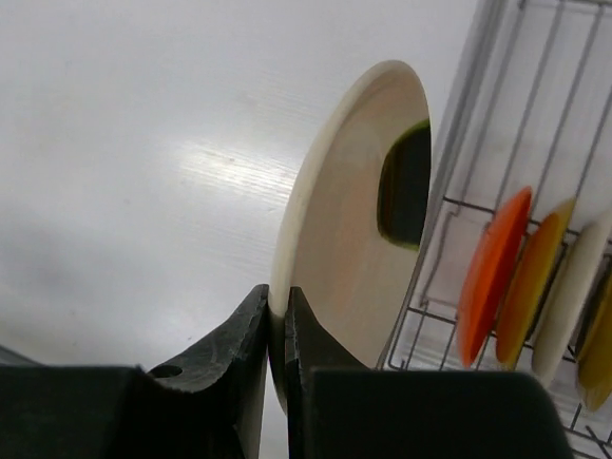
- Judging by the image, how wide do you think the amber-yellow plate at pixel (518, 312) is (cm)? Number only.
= 2.1
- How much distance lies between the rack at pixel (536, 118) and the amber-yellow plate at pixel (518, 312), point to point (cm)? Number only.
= 20.8
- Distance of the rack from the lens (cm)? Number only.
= 38.1
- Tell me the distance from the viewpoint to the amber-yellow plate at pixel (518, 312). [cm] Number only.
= 27.5
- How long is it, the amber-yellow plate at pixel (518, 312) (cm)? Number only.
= 11.7
